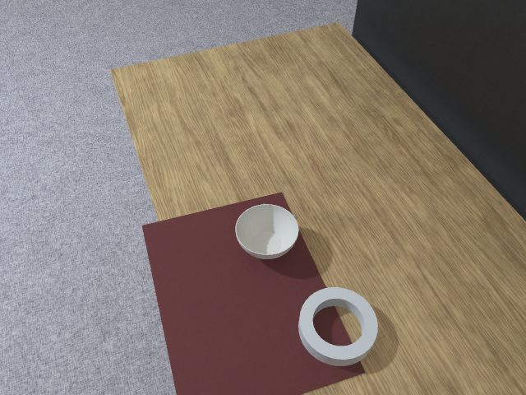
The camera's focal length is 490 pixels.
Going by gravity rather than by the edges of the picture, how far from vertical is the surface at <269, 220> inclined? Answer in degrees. 37
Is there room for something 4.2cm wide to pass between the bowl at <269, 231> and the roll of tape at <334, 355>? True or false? True.
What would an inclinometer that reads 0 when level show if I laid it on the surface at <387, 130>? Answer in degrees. 0
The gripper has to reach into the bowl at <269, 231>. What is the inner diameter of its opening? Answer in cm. 10.2
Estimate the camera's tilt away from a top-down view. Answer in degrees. 41
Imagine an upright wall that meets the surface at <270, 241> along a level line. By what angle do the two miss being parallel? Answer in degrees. 90
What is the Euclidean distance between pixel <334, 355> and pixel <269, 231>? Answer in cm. 24.8
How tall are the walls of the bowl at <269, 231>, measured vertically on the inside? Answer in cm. 4.4
